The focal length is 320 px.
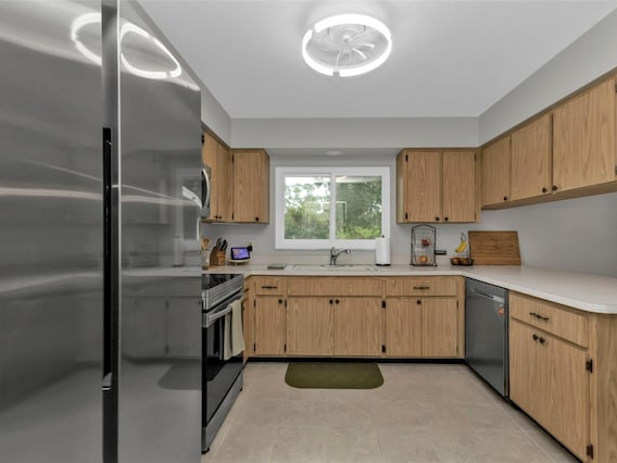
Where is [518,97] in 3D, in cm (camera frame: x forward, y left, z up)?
(270, -178, 114)

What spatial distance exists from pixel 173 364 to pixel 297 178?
3063 mm

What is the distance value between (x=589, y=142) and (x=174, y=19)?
2.65 meters

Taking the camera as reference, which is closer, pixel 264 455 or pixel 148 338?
pixel 148 338

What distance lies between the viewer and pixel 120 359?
2.42 feet

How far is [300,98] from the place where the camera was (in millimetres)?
2911

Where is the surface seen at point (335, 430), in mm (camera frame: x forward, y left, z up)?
(2071, -173, -1290)

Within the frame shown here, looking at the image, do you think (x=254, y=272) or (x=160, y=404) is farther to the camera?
(x=254, y=272)

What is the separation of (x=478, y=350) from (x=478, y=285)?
571 millimetres

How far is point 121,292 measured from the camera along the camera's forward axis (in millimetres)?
726

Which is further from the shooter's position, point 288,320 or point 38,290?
point 288,320

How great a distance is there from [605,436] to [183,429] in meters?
1.97

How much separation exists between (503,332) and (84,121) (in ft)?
9.14

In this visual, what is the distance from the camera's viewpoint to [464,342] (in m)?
3.06

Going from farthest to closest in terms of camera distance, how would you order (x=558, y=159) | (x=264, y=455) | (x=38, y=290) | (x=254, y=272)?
(x=254, y=272), (x=558, y=159), (x=264, y=455), (x=38, y=290)

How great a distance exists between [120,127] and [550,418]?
2.58 metres

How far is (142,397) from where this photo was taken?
819 millimetres

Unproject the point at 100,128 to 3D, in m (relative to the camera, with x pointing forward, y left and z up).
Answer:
(0.65, 0.42, 0.21)

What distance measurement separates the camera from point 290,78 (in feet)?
8.39

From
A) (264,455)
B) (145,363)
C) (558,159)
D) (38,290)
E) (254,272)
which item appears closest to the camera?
(38,290)

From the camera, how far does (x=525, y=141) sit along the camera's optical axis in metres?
2.71

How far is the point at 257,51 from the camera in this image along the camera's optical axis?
2.18m

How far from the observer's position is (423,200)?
11.2ft
